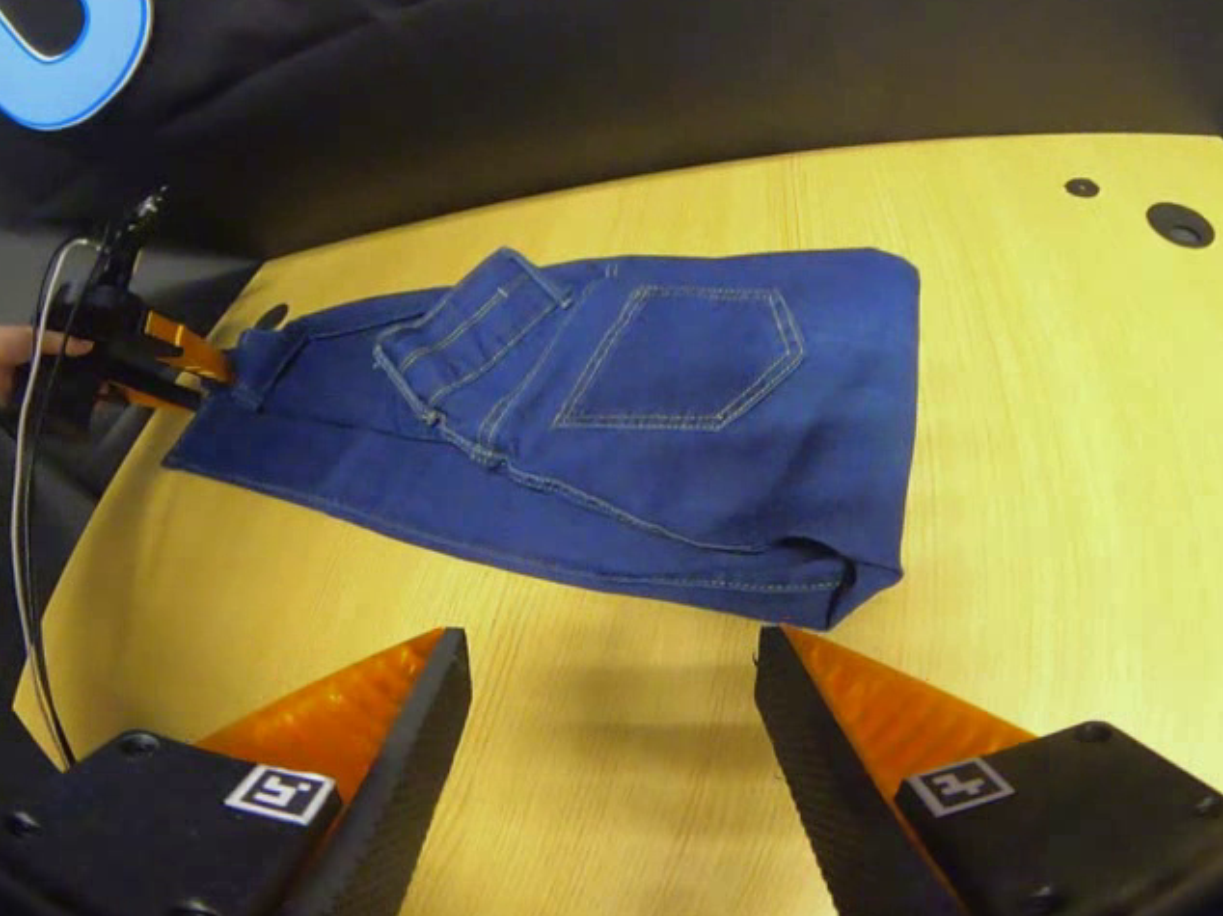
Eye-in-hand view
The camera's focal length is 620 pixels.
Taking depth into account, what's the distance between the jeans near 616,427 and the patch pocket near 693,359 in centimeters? 5.9 cm
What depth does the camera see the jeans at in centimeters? 32.4 cm
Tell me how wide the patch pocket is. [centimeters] 11.7 cm
